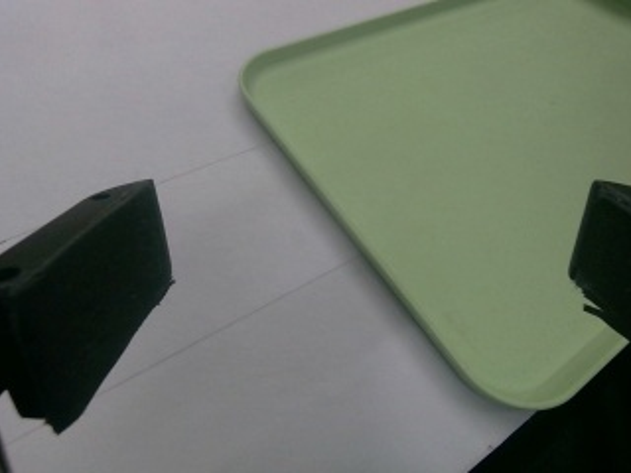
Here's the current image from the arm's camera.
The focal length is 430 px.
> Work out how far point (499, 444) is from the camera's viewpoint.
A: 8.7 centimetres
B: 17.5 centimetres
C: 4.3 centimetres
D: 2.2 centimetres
B
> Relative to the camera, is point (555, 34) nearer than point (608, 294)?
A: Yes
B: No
B
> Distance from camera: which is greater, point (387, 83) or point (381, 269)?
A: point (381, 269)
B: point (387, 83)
B
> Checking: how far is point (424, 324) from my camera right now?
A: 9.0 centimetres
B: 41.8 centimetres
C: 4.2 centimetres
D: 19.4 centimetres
D
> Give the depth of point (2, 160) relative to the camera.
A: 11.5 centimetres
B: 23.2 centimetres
B
